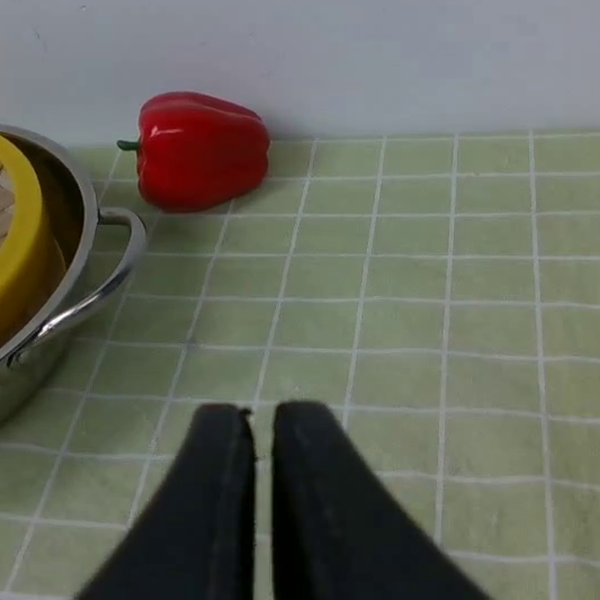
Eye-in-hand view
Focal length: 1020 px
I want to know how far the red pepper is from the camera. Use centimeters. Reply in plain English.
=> Roughly 65.0 cm.
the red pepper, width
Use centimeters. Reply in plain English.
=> That'd be about 8.9 cm.
